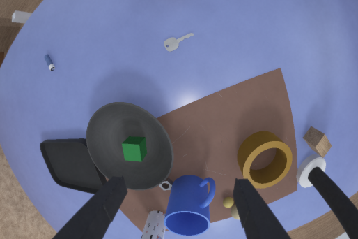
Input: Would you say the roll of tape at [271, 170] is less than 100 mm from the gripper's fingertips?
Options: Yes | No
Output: No
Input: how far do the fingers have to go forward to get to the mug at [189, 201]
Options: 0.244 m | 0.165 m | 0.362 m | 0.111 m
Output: 0.111 m
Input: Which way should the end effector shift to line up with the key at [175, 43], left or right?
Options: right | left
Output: left
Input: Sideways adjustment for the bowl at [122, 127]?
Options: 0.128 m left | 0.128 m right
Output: 0.128 m left
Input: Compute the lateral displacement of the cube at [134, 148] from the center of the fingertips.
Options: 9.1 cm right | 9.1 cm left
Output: 9.1 cm left
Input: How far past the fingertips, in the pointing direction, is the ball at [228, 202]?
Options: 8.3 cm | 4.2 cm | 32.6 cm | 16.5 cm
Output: 16.5 cm
